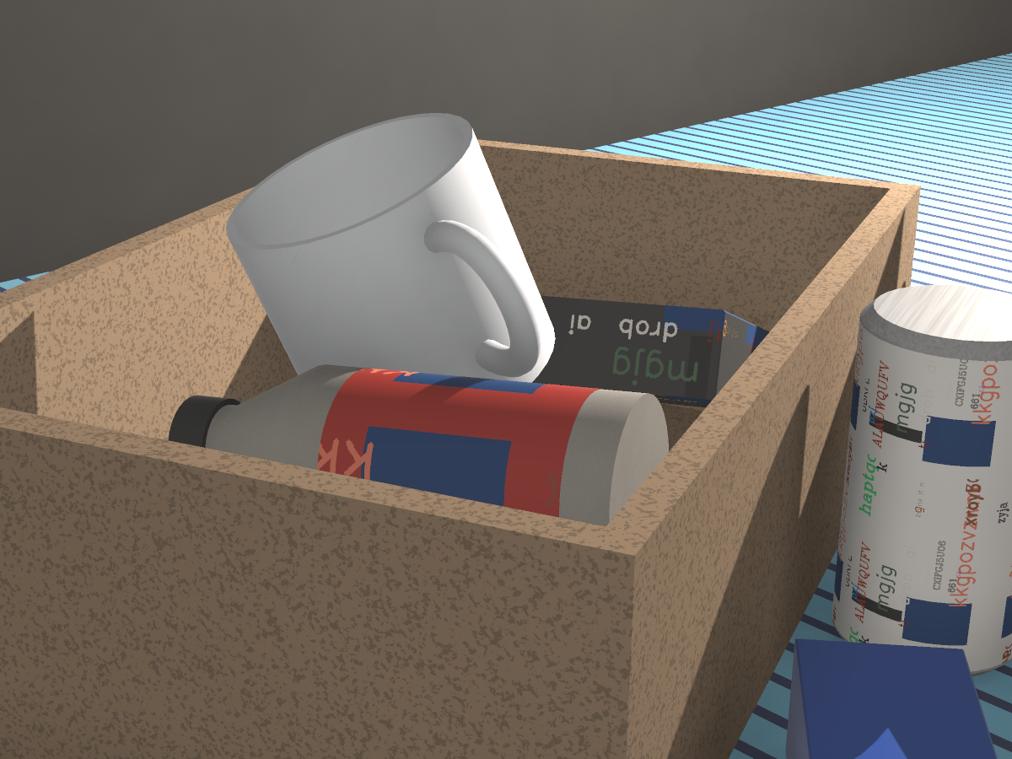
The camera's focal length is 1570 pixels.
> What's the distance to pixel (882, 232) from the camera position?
around 0.615 metres
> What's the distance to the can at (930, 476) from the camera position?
around 0.507 metres
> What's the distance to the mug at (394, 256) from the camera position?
around 0.501 metres
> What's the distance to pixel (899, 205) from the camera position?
around 0.654 metres
